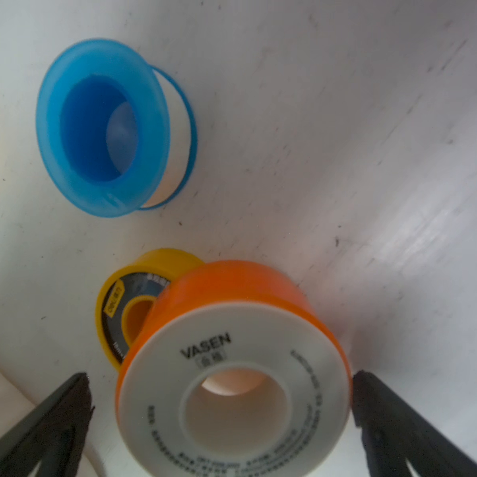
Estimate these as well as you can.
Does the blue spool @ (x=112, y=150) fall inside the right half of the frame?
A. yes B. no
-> B
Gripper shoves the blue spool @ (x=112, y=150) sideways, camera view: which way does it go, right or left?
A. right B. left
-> B
